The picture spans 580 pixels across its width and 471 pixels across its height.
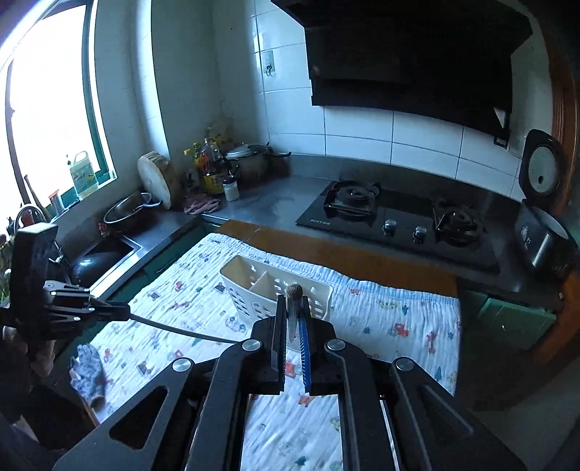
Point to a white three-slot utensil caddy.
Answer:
(250,286)

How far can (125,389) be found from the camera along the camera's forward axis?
302mm

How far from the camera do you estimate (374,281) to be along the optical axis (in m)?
0.517

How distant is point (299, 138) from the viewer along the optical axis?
3.478ft

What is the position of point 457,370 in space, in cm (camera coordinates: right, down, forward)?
(32.9, 24.2, 29.2)

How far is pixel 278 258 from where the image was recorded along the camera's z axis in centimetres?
61.2

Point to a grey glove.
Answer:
[89,370]

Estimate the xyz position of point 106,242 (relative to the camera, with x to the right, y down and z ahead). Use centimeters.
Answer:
(-90.3, -2.1, 83.2)

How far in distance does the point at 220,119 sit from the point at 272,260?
104.6 cm

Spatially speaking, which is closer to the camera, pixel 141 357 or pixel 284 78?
pixel 141 357

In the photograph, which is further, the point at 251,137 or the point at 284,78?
the point at 251,137

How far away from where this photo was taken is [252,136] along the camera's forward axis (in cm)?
117.7

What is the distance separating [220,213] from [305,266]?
498mm

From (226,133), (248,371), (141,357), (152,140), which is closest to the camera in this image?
(248,371)

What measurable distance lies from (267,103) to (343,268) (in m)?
0.969

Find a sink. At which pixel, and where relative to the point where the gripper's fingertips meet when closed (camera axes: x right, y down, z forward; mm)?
(105,250), offset (-839, -19, 640)

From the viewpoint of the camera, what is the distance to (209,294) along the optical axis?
525 millimetres

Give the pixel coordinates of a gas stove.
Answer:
(395, 217)

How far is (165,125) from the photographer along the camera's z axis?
0.870m

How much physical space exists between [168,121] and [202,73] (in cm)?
37.7

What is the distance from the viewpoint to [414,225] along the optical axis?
714 mm
